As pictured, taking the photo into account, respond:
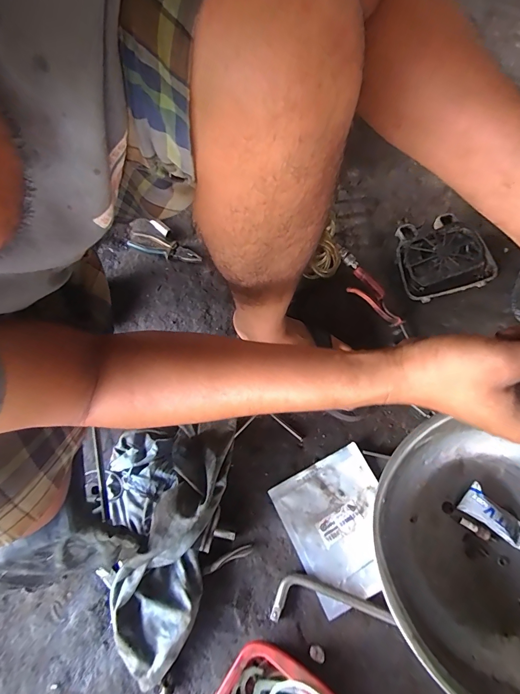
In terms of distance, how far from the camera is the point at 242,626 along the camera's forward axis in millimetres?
501

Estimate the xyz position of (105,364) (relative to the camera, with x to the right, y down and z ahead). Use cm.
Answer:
(-13.7, 1.6, 31.7)

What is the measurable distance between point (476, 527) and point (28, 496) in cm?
57.4

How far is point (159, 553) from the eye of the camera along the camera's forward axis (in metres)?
0.483

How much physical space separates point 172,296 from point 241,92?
600mm

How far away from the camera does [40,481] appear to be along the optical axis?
312 mm

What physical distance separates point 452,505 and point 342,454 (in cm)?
17.4

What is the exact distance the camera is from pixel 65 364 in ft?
1.000

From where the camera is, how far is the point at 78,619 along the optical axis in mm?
514

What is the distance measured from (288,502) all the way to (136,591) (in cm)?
24.2

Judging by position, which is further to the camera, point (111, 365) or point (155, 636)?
point (155, 636)

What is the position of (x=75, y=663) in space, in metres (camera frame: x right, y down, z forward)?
(-0.255, 0.436, 0.495)

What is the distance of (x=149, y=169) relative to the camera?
0.808 ft

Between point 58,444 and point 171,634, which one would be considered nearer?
point 58,444

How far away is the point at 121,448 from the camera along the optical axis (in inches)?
23.30

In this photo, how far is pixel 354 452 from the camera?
1.889ft

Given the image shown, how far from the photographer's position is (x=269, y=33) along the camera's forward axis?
0.153 meters

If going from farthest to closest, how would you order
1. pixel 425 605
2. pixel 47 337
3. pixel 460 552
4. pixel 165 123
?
pixel 460 552 → pixel 425 605 → pixel 47 337 → pixel 165 123

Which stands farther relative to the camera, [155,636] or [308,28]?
[155,636]

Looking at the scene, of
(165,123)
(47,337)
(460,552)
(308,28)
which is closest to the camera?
(308,28)

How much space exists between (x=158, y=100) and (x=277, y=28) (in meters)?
0.067

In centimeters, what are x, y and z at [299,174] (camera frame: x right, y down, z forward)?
(2.2, -9.8, 20.3)

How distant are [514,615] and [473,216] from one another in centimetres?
73.7
